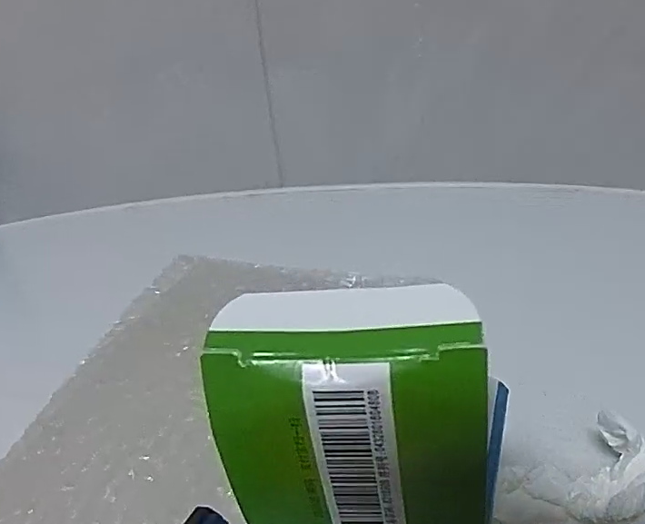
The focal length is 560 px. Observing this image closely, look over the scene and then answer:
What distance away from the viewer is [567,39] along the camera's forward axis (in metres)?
0.320

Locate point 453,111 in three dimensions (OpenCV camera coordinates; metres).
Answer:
(0.085, -0.105, 0.367)

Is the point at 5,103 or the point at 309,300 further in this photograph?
the point at 5,103

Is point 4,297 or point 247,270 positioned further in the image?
point 4,297

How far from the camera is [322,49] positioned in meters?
0.363

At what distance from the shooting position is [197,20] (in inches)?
14.44

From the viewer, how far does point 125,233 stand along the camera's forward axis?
0.415 metres

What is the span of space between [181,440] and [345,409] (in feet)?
0.546

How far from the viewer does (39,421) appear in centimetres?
25.4

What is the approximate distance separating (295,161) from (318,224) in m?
0.068

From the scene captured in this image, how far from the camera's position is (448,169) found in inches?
15.36

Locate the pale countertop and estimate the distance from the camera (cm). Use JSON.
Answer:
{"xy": [612, 284], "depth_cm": 27.4}

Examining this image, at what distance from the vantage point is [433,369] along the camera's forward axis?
0.261ft

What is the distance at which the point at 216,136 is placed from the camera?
41.3 centimetres

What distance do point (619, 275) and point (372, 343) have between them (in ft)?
0.822

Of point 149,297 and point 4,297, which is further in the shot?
point 4,297

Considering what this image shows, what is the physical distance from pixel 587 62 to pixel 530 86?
42 millimetres

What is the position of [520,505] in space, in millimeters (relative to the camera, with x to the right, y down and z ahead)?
(67, 84, 171)
